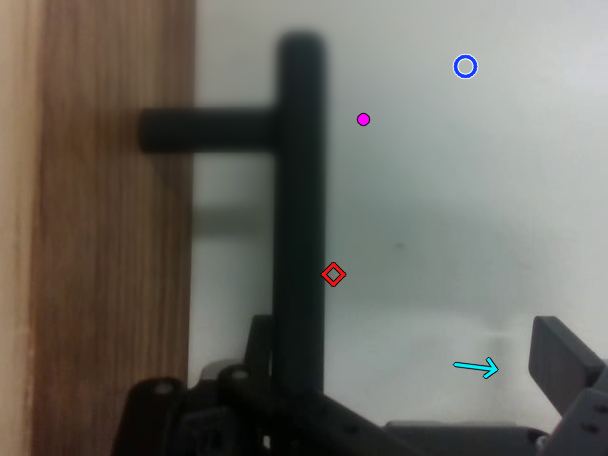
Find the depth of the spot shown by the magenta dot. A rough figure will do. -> approximately 24 cm
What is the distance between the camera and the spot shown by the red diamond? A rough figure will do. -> approximately 24 cm
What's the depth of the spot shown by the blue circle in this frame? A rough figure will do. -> approximately 24 cm
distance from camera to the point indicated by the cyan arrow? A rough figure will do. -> approximately 23 cm
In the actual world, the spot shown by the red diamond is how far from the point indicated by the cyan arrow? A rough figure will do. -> approximately 7 cm
